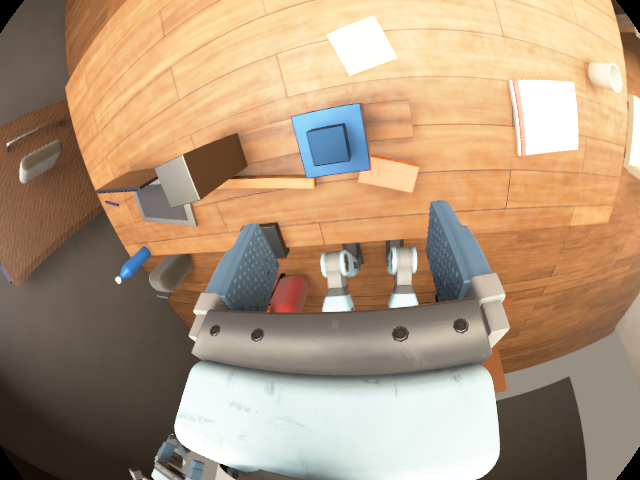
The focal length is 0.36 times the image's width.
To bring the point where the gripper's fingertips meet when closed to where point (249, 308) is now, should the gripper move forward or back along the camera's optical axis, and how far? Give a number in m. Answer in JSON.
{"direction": "back", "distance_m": 0.021}

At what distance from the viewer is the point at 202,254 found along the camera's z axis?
2018 mm

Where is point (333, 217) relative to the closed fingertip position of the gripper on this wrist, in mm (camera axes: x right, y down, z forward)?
(24, -63, 520)

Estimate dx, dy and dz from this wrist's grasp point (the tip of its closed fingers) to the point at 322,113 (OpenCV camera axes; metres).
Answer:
(-0.011, -0.173, 0.153)

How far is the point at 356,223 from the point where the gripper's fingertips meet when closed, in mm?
526

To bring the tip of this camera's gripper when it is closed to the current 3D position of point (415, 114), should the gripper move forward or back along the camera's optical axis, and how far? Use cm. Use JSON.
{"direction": "forward", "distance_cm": 31.7}

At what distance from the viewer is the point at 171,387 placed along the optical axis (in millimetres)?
2503

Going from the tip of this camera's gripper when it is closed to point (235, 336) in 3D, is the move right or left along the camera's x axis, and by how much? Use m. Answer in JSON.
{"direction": "left", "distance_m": 0.043}

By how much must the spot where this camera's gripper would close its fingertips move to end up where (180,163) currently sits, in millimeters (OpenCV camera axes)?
(-282, -145, 236)

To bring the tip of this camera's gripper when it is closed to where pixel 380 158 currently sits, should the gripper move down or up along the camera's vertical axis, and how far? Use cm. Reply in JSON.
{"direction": "up", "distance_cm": 19.0}

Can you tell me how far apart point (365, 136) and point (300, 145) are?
0.311 feet

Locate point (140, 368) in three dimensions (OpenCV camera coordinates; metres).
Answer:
(-2.448, 1.753, 2.101)

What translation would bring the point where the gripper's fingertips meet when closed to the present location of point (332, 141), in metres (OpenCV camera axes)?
(0.001, -0.125, 0.146)

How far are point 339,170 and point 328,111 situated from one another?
0.089 m

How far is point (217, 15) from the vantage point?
1.158 ft

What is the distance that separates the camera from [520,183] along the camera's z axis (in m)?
0.459

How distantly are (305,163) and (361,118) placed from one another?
10.7 cm

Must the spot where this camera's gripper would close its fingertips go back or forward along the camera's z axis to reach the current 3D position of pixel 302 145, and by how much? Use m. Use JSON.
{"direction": "forward", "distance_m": 0.185}

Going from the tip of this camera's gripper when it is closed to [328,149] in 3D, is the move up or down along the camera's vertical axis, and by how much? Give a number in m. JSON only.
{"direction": "up", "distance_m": 0.116}

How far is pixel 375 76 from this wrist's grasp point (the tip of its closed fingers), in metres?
0.478
